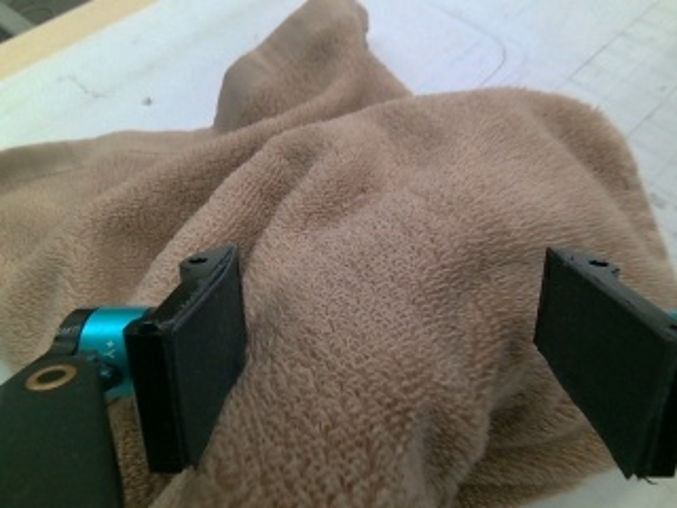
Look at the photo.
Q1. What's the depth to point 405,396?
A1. approximately 9.3 centimeters

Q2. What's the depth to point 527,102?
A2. approximately 16.0 centimeters

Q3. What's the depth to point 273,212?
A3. approximately 12.0 centimeters

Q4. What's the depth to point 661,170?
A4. approximately 22.7 centimeters

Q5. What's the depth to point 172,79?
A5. approximately 28.9 centimeters

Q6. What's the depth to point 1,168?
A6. approximately 23.0 centimeters

